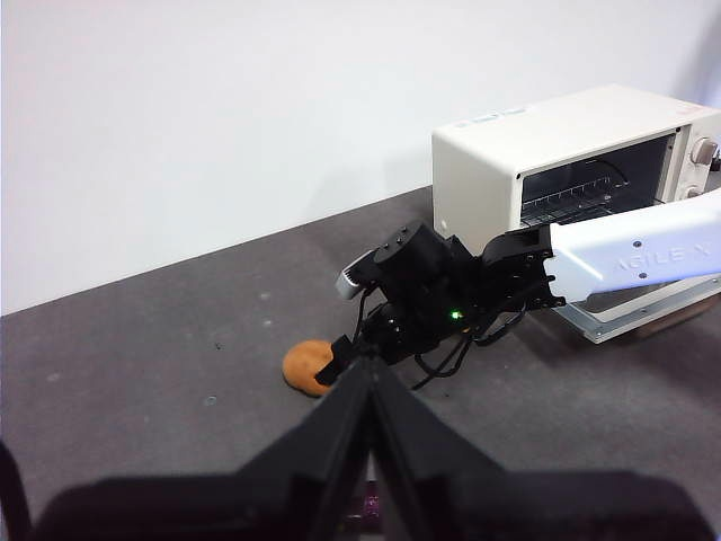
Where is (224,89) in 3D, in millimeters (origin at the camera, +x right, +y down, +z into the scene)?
(-230, -290, 819)

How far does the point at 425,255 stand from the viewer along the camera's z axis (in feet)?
1.47

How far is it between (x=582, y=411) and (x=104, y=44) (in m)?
0.78

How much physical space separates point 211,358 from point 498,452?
386 mm

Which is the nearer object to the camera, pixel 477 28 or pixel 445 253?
pixel 445 253

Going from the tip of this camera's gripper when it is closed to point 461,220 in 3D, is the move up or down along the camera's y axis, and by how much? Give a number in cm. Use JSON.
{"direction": "up", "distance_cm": 10.7}

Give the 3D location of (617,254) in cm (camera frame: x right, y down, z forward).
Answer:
(19.3, -1.3, 40.0)

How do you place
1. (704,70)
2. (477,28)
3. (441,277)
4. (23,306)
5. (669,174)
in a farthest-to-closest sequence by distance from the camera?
(704,70) > (477,28) > (23,306) > (669,174) > (441,277)

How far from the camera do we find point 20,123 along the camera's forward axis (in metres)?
0.72

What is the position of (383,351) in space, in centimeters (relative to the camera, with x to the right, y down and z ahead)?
(1.4, 7.9, 50.3)

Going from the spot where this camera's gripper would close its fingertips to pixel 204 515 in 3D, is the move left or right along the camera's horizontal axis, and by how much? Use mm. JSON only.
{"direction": "left", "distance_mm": 18}

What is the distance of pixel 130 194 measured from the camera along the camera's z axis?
0.83 metres

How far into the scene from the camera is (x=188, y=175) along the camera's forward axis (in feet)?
2.80

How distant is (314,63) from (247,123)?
5.98 inches

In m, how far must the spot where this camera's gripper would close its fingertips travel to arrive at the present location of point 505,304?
0.35

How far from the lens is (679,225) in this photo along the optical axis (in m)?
0.38

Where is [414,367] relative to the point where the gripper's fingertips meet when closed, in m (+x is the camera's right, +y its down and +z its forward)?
(0.055, 0.091, 0.514)

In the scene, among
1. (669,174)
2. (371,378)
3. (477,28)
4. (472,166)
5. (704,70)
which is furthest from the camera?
(704,70)

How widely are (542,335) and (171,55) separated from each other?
0.66 metres

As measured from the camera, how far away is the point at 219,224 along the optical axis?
0.92 metres

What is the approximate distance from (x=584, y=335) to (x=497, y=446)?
17.2 cm

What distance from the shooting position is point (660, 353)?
618 mm

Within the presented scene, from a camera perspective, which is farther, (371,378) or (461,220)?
(461,220)

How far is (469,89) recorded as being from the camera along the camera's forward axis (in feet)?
3.35

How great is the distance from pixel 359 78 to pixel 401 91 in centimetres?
9.1

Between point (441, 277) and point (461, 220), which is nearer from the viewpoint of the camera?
point (441, 277)

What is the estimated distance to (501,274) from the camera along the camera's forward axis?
44.4 cm
